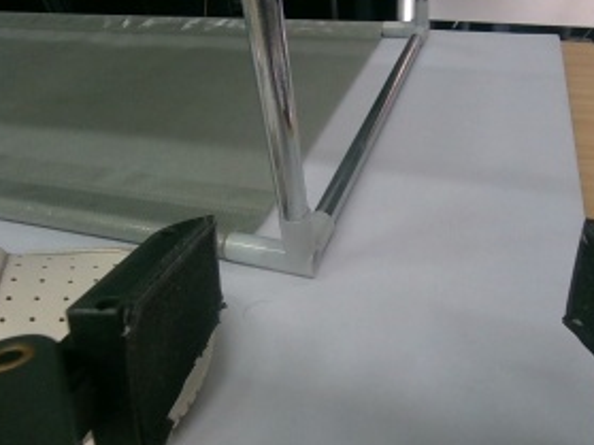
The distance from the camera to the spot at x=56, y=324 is 12.2 centimetres.
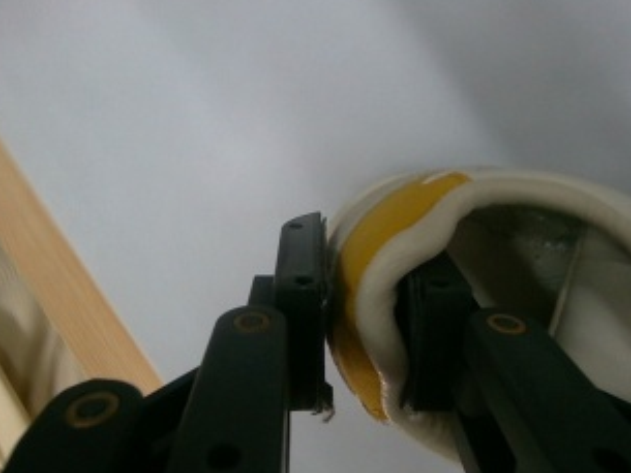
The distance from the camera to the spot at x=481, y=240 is 11.7 centimetres.
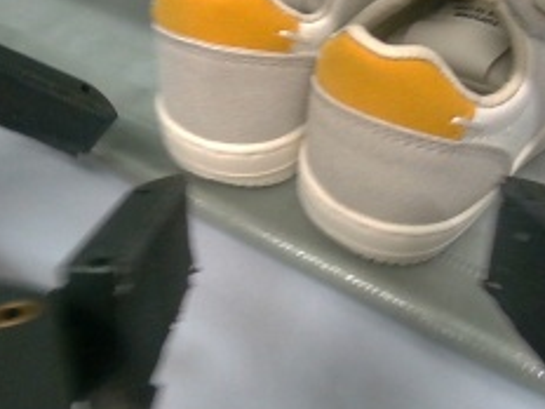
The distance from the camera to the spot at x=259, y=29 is 13.6 centimetres.
